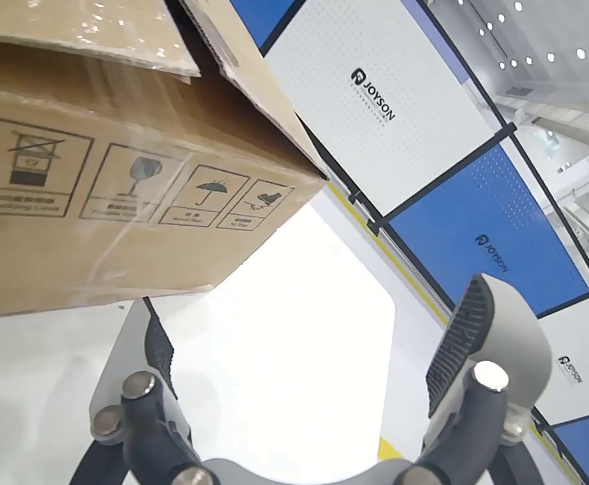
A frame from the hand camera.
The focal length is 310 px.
Q: For this photo, is point x=193, y=322 or point x=459, y=137 closer to the camera?
A: point x=193, y=322
Q: How far does the camera sit from point x=429, y=158, in centimetres?
A: 229.0
Q: Distance of point x=30, y=388 from the lens, in centimetres?
A: 18.6
Q: Give the depth of point x=279, y=389 relative to the camera. In centimetres, please.
A: 30.2
Q: Please tell me the depth of point x=574, y=263 as seen from the camera. In centimetres, please.
A: 217.4
